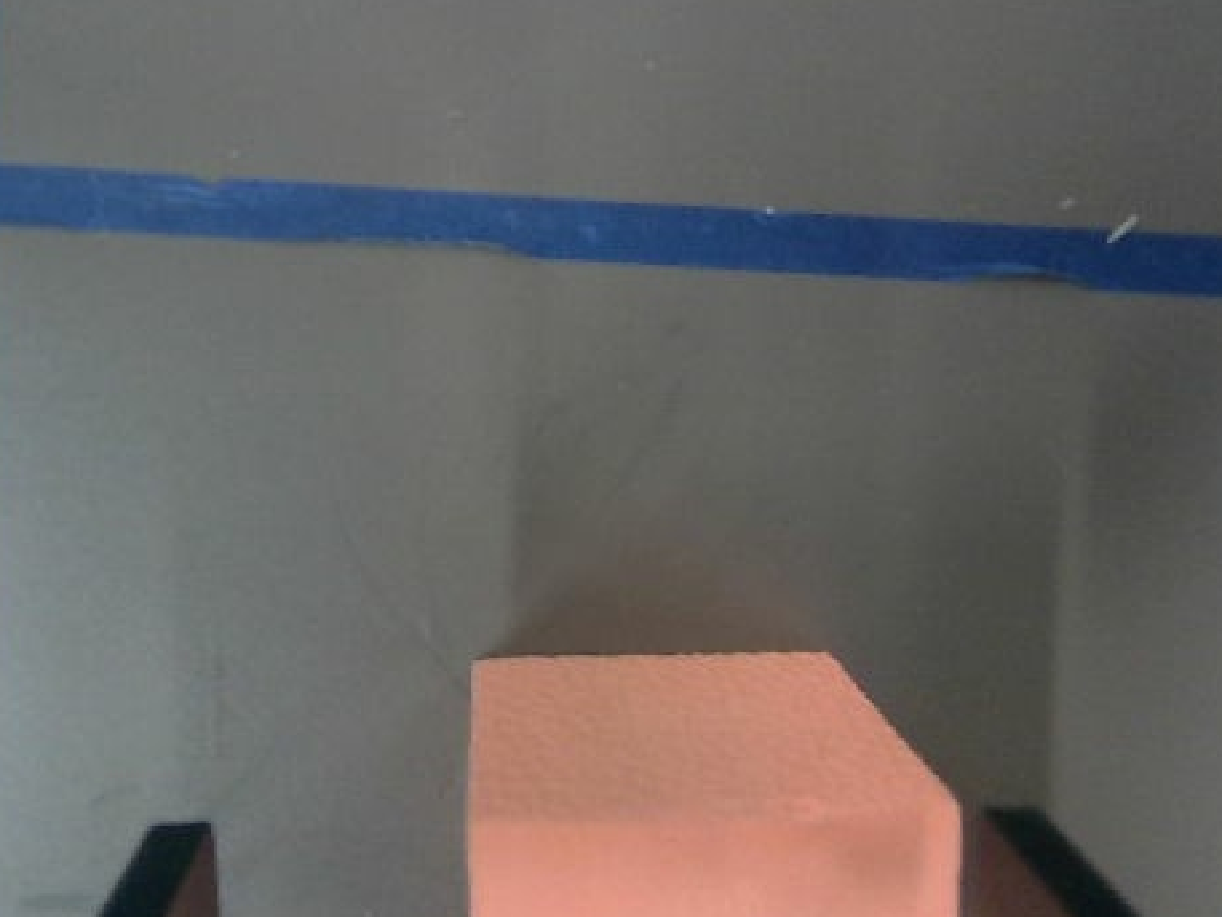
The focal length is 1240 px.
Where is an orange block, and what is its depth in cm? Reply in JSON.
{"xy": [717, 848], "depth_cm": 14.8}
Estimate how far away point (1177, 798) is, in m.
0.21
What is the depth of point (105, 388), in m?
0.20
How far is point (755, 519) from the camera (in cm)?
20.4
